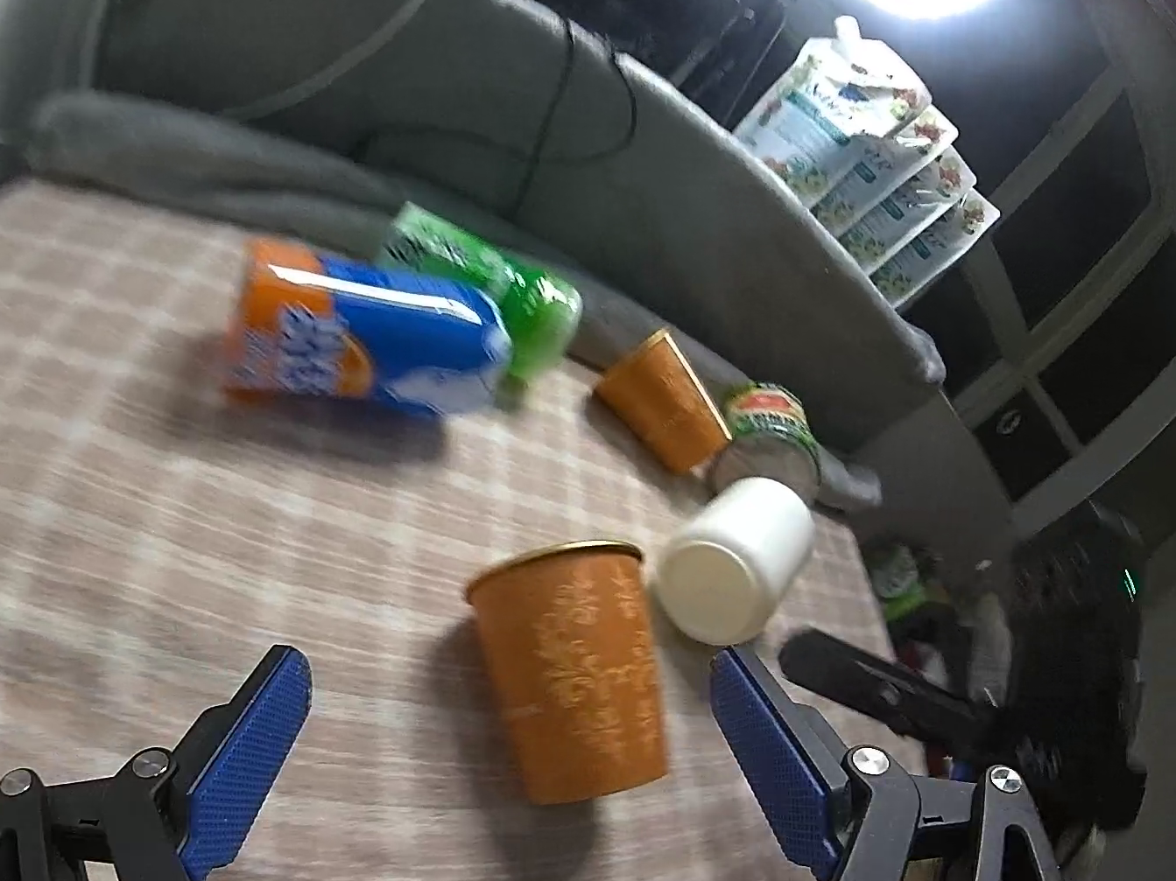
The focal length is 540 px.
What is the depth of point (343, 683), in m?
0.174
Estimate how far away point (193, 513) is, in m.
0.174
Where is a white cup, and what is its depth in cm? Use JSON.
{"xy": [728, 569], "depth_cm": 24.7}
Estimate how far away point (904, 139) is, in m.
0.343
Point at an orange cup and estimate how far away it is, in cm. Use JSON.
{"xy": [563, 616], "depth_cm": 16.9}
